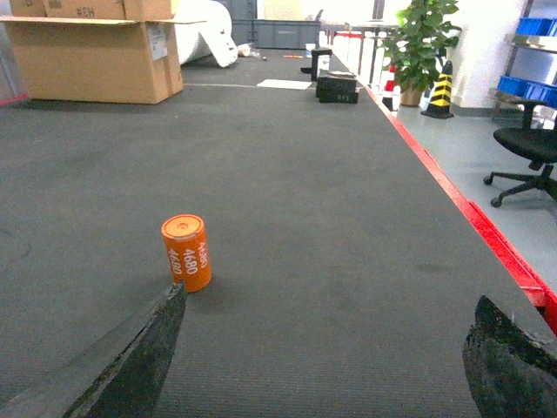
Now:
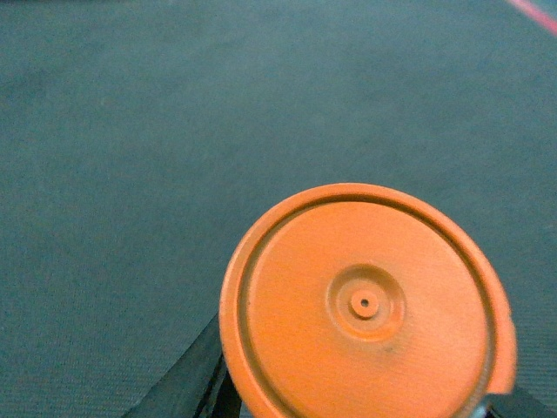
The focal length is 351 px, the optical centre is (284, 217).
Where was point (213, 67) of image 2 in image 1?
[198, 155]
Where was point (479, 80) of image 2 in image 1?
[353, 168]
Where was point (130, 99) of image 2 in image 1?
[146, 170]
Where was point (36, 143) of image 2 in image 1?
[91, 188]
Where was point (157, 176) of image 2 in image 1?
[159, 205]
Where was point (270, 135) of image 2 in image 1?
[223, 190]
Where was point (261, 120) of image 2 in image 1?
[220, 183]
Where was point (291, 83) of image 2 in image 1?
[242, 165]
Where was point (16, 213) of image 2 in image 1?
[83, 217]
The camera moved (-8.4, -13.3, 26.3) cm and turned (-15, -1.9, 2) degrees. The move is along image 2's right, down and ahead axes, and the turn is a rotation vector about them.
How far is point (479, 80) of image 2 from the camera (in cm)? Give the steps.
In image 1: (353, 168)
Lens distortion: small
Corrected for the turn = (353, 168) rotated by (15, 1.9, -2) degrees = (367, 65)
Shift in x = 367 - 479 = -112 px
Pixels from centre = 367 - 284 = 83 px
Depth = (focal length * move right - pixels from centre * move ahead) / shift = (351 * (-8.4) - 83 * 26.3) / (-112) = (-2948.4 - 2182.9) / (-112) = -5131.3 / (-112) = 45.8 cm
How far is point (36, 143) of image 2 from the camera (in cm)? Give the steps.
In image 1: (91, 188)
Lens distortion: small
Corrected for the turn = (91, 188) rotated by (15, 1.9, -2) degrees = (93, 100)
Shift in x = 93 - 36 = 57 px
Pixels from centre = 93 - 284 = -191 px
Depth = (focal length * move right - pixels from centre * move ahead) / shift = (351 * (-8.4) - (-191) * 26.3) / 57 = (-2948.4 - (-5023.3)) / 57 = 2074.9 / 57 = 36.4 cm
